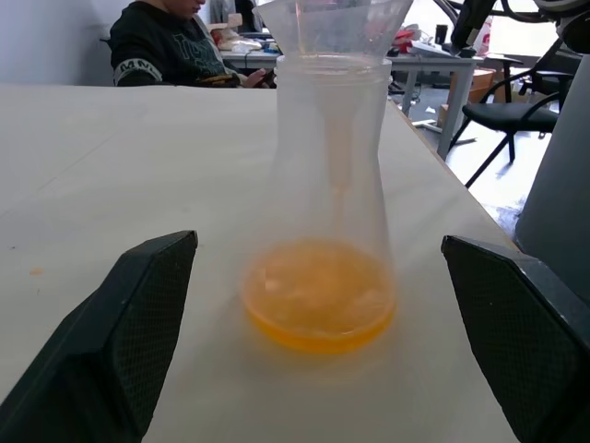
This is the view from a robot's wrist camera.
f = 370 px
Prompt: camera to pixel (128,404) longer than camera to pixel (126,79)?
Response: No

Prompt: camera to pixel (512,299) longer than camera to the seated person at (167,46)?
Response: No

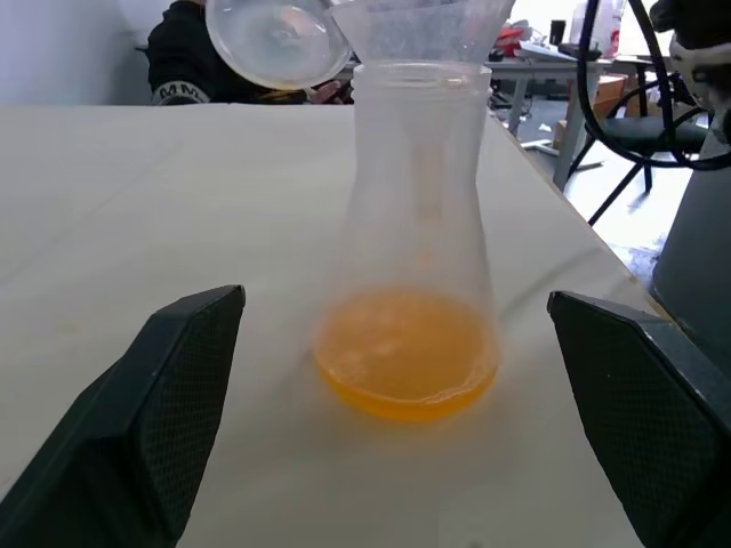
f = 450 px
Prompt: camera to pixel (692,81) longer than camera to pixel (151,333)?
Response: Yes

